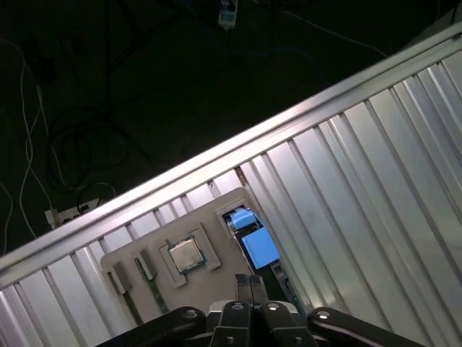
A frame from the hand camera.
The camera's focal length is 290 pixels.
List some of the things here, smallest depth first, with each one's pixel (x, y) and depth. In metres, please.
1. blue plastic part: [241, 219]; 0.211 m
2. blue plastic part: [262, 250]; 0.215 m
3. silver CPU processor: [186, 254]; 0.350 m
4. white power strip: [55, 218]; 1.134 m
5. black cable: [79, 200]; 1.171 m
6. white cable: [29, 147]; 1.179 m
7. black cable: [86, 142]; 1.184 m
8. black cable: [107, 89]; 1.191 m
9. black cable: [131, 99]; 1.194 m
10. black cable: [133, 47]; 1.199 m
11. black cable: [130, 19]; 1.202 m

